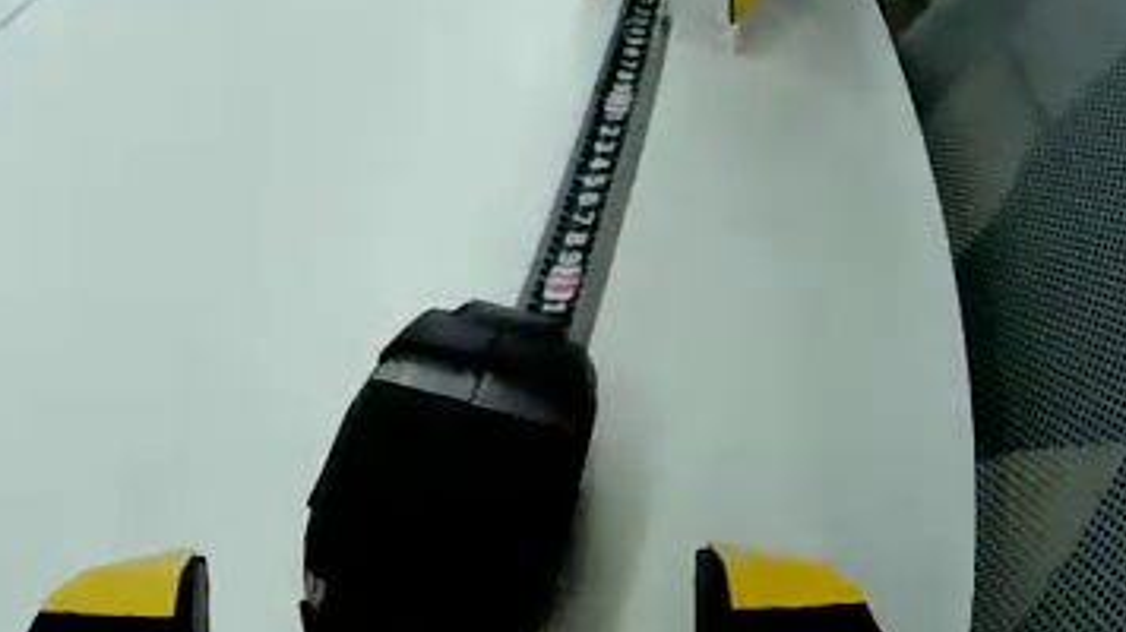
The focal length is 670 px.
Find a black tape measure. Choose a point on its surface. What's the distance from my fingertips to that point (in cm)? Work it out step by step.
Where the fingertips would meet: at (501, 544), depth ~ 11.6 cm
Black tape measure: at (444, 494), depth ~ 10.1 cm
Ahead = object depth - fingertip depth = 10.1 - 11.6 = -1.5 cm
Right of the fingertips ~ -1.0 cm
Down from the fingertips ~ -1.7 cm
Total distance = sqrt(ahead**2 + right**2 + down**2) = sqrt((-1.5)**2 + (-1.0)**2 + (-1.7)**2) = 2.5 cm
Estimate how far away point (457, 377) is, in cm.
11.2
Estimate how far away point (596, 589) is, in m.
0.160
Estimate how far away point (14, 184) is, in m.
0.259
